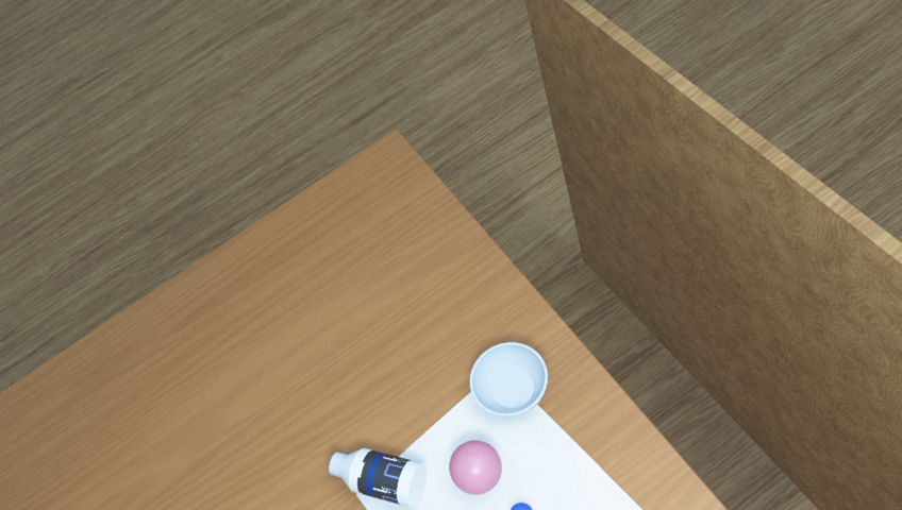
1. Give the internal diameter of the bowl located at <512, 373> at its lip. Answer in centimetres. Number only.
9.7
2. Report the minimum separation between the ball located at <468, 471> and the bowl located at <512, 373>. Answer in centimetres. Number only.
3.8
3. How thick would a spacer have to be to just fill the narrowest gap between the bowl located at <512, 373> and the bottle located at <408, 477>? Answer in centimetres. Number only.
10.2
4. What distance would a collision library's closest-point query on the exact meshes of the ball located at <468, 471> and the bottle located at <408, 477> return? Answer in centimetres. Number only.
3.5
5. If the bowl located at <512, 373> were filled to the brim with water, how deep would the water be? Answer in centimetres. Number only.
3.4
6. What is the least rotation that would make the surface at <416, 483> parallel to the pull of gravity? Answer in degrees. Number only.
0
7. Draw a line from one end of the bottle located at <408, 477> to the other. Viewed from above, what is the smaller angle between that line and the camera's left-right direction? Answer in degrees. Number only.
18
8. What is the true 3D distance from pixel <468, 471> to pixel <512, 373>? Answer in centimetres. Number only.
16.8
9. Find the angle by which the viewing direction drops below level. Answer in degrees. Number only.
55
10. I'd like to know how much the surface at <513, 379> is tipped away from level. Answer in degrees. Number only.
0
